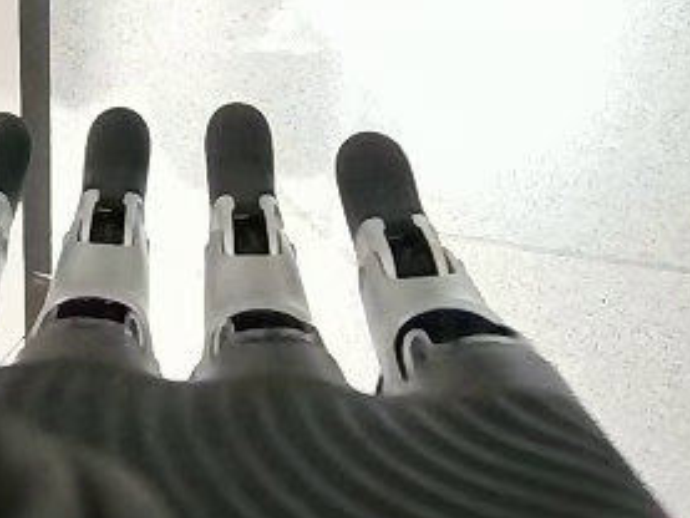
> What's the depth of the surface at (x=444, y=140) in this frame?
A: 59.8 cm B: 36.0 cm
A
> Distance of the surface at (x=389, y=108) from the lens?
A: 59.2 cm B: 91.0 cm
A
> How far from the surface at (x=601, y=367) is the surface at (x=609, y=407)?
A: 3.0 cm B: 1.9 cm
A
> For this image, is the surface at (x=586, y=148) less than 20 cm away from the camera?
A: Yes B: No
B
> I'd like the distance from the camera to the surface at (x=609, y=407).
A: 100.1 cm B: 44.3 cm C: 66.6 cm
C
> Estimate depth: the surface at (x=673, y=3).
A: 29.1 cm B: 103.2 cm C: 54.8 cm
C
> Can you tell how far the surface at (x=601, y=367) is from the camera?
A: 105.7 cm B: 65.4 cm
B
